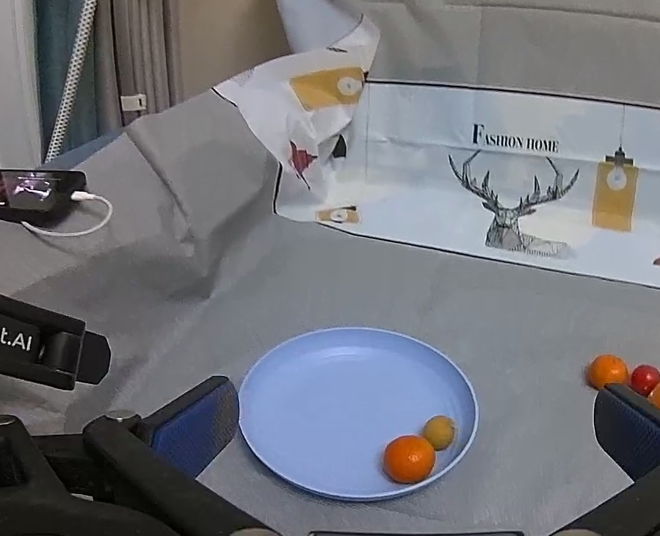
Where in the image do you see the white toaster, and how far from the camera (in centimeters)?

I can't answer that: there isn't a white toaster in the photo.

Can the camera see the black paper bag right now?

No

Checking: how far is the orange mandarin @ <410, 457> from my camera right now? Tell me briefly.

The distance from the camera to the orange mandarin @ <410, 457> is 38.2 centimetres.

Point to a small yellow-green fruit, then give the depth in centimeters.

<439, 430>, 41.4 centimetres

